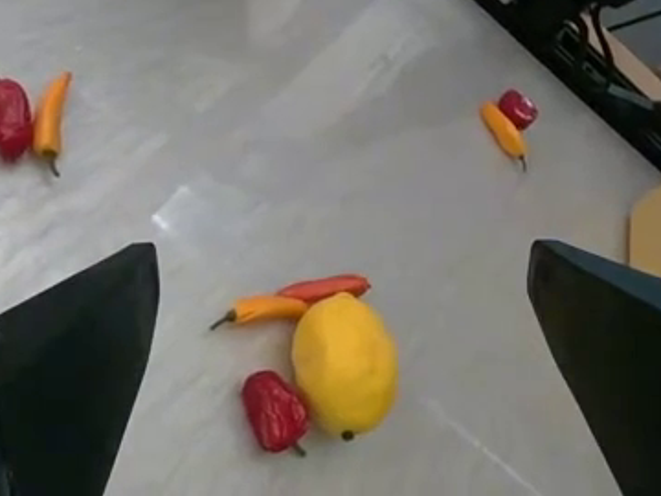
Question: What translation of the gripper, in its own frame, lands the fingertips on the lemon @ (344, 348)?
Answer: 0.017 m to the right / 0.120 m down / 0.142 m forward

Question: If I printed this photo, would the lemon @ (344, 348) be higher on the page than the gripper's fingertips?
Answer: no

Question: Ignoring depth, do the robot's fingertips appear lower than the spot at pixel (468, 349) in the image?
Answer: no

